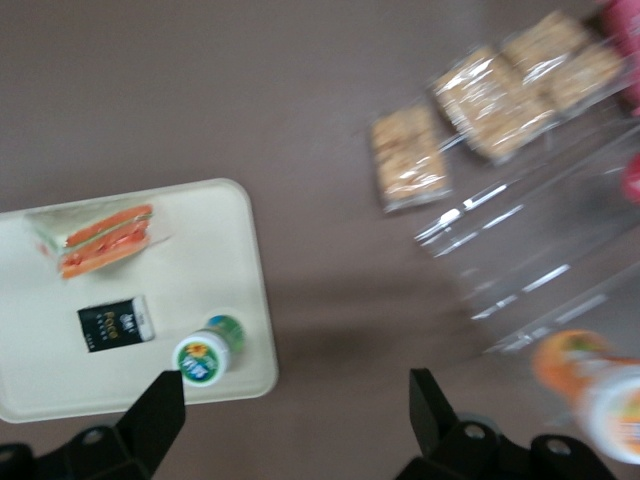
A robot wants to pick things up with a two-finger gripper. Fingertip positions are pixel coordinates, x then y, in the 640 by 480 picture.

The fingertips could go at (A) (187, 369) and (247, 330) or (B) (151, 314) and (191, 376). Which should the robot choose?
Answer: A

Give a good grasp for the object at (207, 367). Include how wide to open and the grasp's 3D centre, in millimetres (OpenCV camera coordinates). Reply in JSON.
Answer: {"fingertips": [[186, 323], [237, 370]], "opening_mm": 76, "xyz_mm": [-123, 116, 419]}

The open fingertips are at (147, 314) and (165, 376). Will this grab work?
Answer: No

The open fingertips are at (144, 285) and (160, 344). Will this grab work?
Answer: No

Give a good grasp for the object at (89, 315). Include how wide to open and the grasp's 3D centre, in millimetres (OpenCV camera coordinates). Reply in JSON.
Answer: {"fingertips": [[112, 292], [127, 349]], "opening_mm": 75, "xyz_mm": [-253, 100, 475]}

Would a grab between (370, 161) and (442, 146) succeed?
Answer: Yes

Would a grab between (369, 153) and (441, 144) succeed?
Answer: Yes

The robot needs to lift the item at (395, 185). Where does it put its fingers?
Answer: [[366, 163], [447, 149]]

